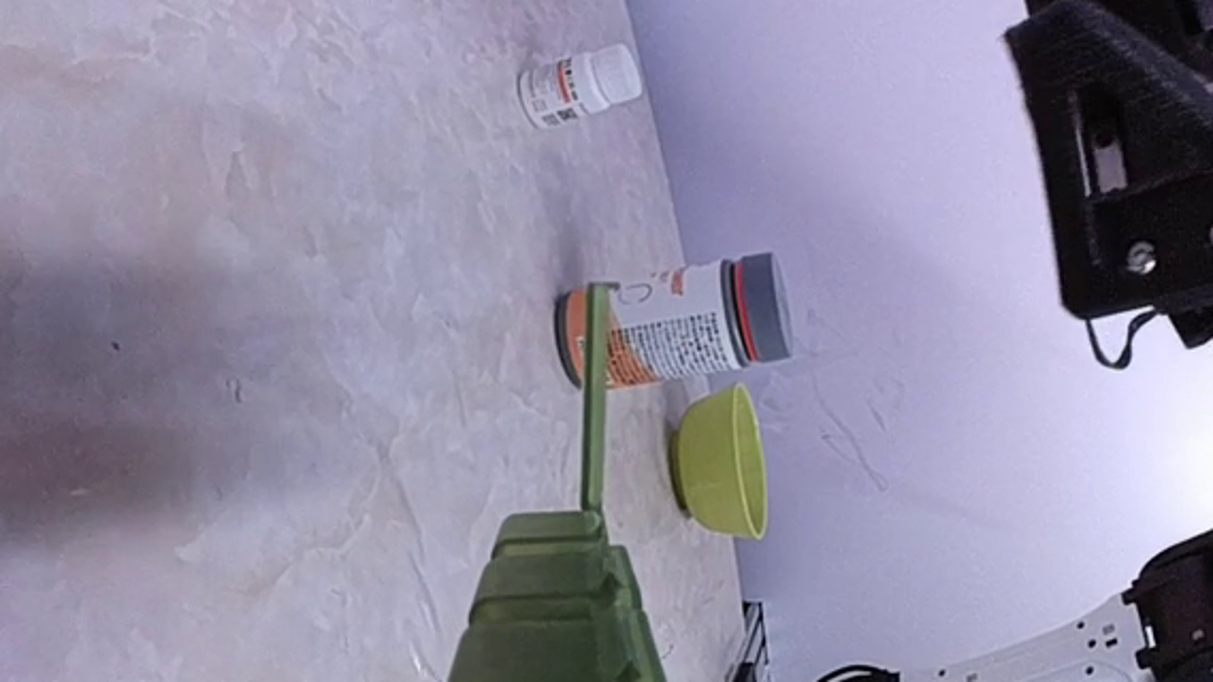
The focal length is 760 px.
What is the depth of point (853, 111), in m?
0.672
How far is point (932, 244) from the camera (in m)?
0.654
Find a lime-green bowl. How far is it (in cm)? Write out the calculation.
Position in the image: (715, 448)
Opposite edges: (719, 393), (719, 531)
Apparent size = 531 - 393 = 138 px
Actual size ≈ 9.5 cm
Distance from the camera = focal length * actual size / apparent size = 760 * 9.5 / 138 = 52.3 cm
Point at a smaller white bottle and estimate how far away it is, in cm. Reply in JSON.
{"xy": [576, 86], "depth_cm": 36.7}
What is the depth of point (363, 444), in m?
0.218
